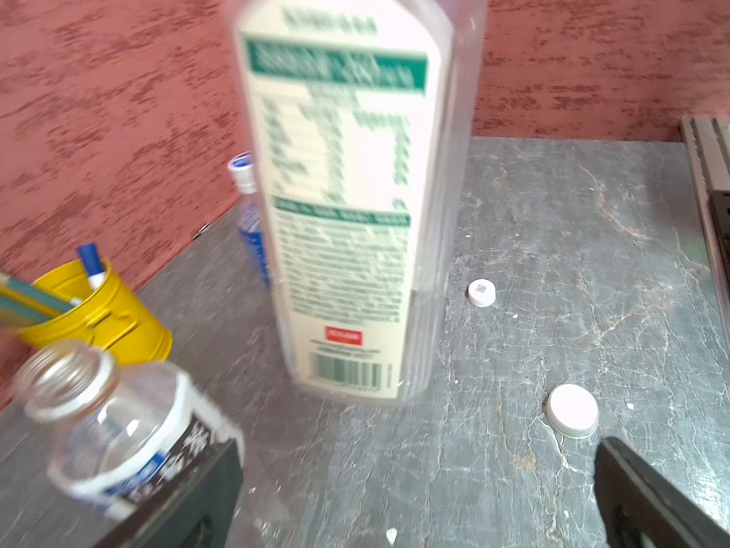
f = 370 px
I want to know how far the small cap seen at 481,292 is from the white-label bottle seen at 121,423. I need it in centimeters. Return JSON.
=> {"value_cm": 32.7}
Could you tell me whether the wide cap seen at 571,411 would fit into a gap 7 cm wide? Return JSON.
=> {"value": true}
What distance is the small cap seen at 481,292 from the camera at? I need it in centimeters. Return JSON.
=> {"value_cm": 41.6}
